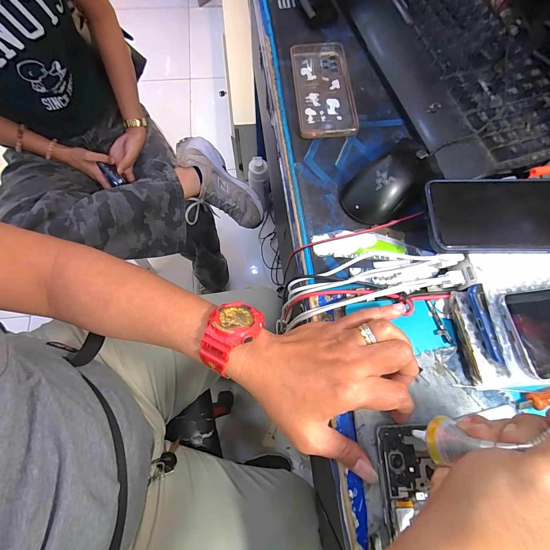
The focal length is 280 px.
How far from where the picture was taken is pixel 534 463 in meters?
0.146

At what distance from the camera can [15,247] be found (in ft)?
0.844

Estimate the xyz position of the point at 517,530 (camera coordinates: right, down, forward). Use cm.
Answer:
(12.2, 12.8, 14.1)

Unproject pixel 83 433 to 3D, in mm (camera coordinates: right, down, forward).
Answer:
(-198, 164, 291)

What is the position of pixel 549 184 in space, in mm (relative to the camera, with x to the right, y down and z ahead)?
(282, -93, 289)

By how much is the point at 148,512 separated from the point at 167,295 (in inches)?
13.07

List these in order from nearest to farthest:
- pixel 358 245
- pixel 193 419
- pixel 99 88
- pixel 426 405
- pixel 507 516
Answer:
pixel 507 516
pixel 426 405
pixel 358 245
pixel 193 419
pixel 99 88

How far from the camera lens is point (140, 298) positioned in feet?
0.902

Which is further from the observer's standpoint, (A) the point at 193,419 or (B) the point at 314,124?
(A) the point at 193,419

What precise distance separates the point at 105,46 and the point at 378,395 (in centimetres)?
80.5

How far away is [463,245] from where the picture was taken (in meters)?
0.268

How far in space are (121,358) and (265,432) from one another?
700mm

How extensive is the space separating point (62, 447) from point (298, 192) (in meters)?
0.355

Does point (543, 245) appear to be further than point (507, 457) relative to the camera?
Yes

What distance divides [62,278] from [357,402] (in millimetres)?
293

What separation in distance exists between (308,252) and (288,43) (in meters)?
0.351

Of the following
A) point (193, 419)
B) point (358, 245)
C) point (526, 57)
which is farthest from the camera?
point (193, 419)

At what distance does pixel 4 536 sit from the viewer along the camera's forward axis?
0.213 metres

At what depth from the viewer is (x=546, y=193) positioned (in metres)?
0.284

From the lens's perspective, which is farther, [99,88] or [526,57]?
[99,88]

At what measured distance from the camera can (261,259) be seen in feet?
3.860

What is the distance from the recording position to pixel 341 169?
356mm

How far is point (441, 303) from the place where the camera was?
291 mm
